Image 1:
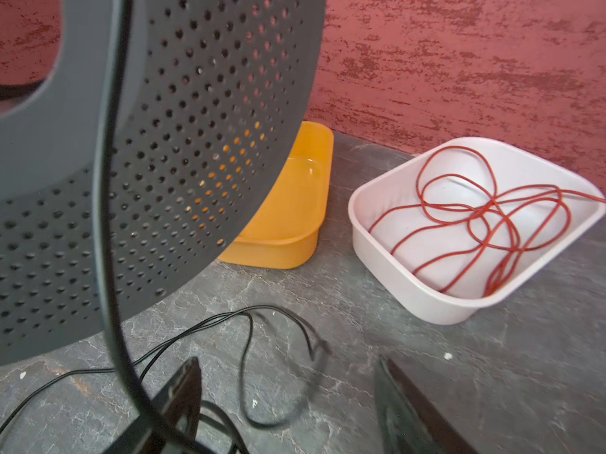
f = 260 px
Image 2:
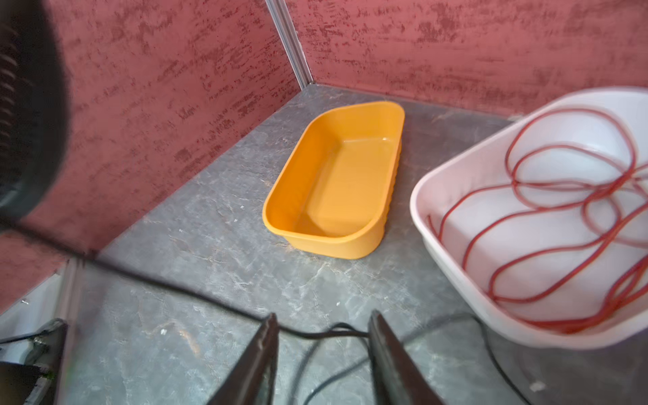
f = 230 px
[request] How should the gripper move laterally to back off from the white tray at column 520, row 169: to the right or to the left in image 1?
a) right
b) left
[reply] b)
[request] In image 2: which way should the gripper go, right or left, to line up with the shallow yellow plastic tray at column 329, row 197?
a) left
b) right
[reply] b)
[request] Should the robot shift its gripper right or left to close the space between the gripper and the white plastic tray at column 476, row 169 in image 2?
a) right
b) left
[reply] a)
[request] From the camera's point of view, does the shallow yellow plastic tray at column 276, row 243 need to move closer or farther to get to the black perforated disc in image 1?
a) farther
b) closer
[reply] b)
